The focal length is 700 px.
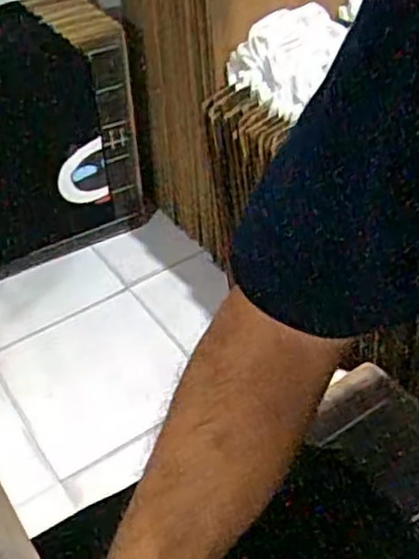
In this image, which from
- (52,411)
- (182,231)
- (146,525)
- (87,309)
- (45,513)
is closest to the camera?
(146,525)

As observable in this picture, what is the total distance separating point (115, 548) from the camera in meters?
0.405

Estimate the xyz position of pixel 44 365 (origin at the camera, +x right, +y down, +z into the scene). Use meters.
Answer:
(-0.404, 0.209, 1.687)

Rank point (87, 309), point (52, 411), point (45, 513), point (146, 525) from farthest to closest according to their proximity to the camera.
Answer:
point (87, 309)
point (52, 411)
point (45, 513)
point (146, 525)

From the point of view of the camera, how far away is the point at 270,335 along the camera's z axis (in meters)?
0.406

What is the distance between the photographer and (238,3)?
1.492 meters

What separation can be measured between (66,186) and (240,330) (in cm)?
151.9

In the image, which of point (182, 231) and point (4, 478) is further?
point (182, 231)

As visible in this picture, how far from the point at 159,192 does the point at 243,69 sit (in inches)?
23.03

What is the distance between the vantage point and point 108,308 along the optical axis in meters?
1.824

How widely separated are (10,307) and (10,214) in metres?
0.243

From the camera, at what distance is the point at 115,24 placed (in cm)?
163.6

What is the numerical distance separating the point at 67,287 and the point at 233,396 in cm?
153.6

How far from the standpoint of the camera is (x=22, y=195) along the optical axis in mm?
1798

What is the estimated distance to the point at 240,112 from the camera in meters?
1.455

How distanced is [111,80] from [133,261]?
48.9 centimetres

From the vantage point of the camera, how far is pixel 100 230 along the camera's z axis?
197.3 centimetres

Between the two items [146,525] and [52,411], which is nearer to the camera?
[146,525]

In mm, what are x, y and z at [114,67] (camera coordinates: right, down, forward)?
(-234, -516, 1696)

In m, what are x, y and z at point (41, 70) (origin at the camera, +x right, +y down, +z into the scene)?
(-0.394, -0.490, 1.623)

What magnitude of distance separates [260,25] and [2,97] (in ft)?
2.015

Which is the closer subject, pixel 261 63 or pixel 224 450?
pixel 224 450

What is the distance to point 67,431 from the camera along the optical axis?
5.115 feet
